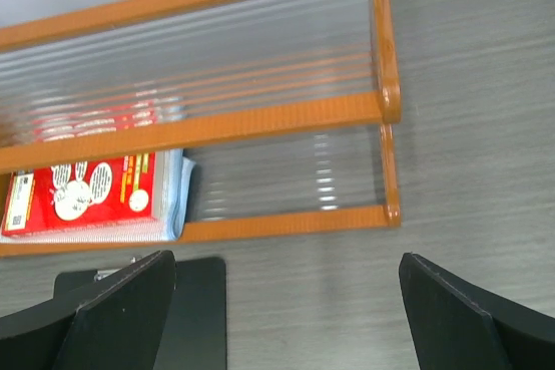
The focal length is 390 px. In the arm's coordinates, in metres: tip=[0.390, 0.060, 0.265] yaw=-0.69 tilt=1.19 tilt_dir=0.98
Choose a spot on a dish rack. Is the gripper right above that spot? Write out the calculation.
Dish rack: pixel (162, 49)
Going straight down, the gripper lands at: (350, 306)
Error right in the picture: about -0.204 m
Error up in the picture: about 0.292 m
Picture right, in the arm's axes = (cos(yaw), sin(yaw)) = (cos(-0.69), sin(-0.69)) = (0.771, -0.637)
Picture up, in the arm's axes = (-sin(yaw), cos(yaw)) = (0.637, 0.771)
Move = error right * picture right + error up * picture up = -0.204 * (0.771, -0.637) + 0.292 * (0.637, 0.771) = (0.029, 0.355) m
Goal = tip + move = (0.390, 0.060) + (0.029, 0.355) = (0.419, 0.415) m
Distance to move = sqrt(0.029^2 + 0.355^2) = 0.356 m
Lined up (within 0.02 m)? 0.356 >= 0.02, so no
